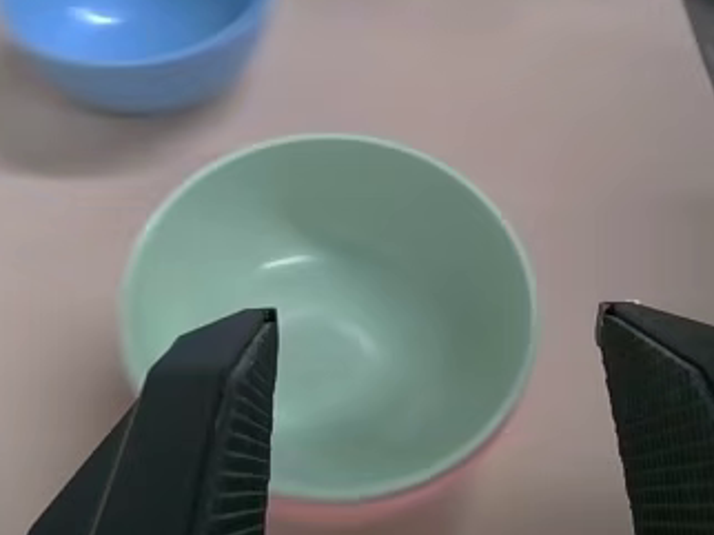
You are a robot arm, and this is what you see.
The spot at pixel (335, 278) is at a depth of 34.1 cm.
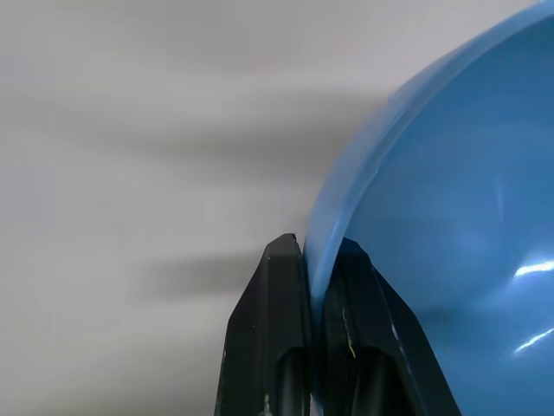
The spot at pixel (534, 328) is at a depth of 13.4 cm.
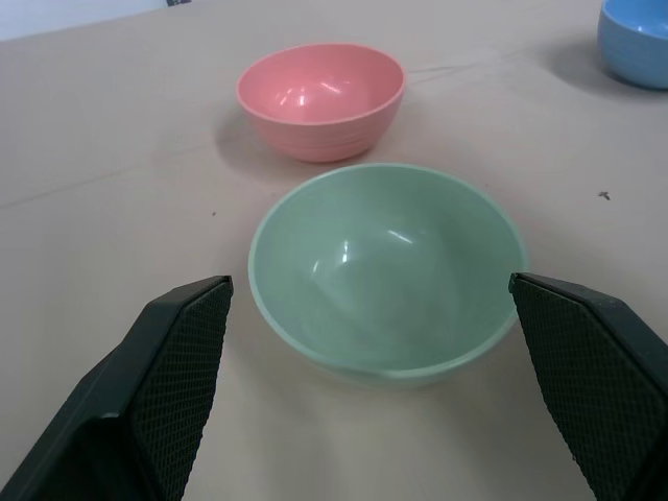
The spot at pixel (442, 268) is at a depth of 24.0 cm.
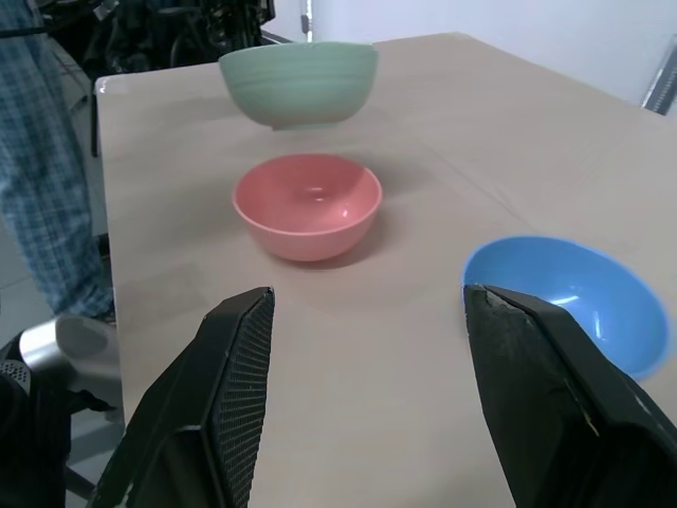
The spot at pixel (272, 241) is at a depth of 33.9 cm.
